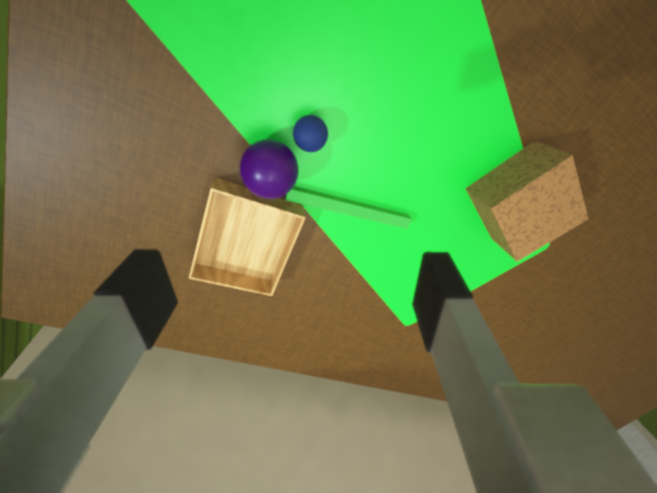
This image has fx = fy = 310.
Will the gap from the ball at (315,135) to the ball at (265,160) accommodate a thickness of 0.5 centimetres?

Yep.

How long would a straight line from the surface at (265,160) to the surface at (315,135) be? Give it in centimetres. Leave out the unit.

5.0

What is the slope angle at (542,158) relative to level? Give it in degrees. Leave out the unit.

90

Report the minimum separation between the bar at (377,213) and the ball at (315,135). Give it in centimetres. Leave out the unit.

4.2

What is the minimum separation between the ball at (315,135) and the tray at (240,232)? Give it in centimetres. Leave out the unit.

6.1

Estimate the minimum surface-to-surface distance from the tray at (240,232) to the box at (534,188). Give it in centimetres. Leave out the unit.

18.8

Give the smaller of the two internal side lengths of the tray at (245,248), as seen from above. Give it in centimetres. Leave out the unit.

9.0

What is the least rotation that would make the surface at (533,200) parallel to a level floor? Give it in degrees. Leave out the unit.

0

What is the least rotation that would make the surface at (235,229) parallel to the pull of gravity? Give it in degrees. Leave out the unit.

90

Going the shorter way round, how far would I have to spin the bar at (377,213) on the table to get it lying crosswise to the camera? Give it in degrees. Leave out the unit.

18

